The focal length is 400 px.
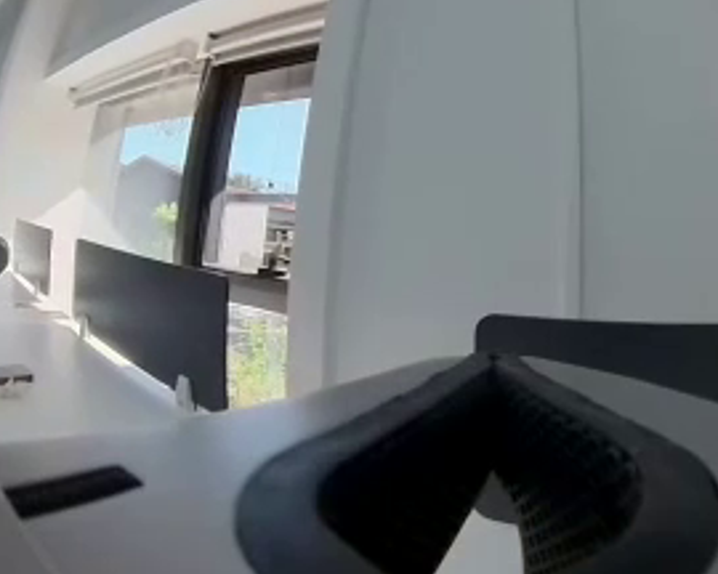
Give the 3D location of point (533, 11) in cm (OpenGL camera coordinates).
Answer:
(29.1, 49.0, -55.9)

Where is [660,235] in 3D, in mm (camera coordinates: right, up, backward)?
(446, 53, -492)

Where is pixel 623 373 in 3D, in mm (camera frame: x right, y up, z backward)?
(232, -94, -327)

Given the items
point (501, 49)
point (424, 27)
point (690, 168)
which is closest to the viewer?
point (690, 168)

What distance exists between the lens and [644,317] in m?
0.52

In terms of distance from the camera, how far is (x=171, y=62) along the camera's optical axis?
4.737ft

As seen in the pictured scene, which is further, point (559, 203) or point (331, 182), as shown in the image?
point (331, 182)

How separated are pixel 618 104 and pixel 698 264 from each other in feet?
0.96

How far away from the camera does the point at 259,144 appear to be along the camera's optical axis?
1.34 meters

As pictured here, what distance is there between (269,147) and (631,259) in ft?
3.75

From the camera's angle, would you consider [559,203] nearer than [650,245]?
No

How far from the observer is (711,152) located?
0.43m

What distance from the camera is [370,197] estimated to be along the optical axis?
772 millimetres

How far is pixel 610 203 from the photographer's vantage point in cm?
53.1

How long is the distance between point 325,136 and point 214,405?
53.4cm

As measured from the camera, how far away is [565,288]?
1.915 feet

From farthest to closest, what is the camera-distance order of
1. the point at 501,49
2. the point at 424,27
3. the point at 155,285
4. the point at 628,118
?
the point at 155,285, the point at 424,27, the point at 501,49, the point at 628,118

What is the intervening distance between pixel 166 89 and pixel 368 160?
1.31 m

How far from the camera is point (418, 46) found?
27.35 inches

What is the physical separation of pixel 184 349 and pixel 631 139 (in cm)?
85.8

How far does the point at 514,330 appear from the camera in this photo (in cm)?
38.7

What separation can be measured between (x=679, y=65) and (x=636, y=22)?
0.365 ft
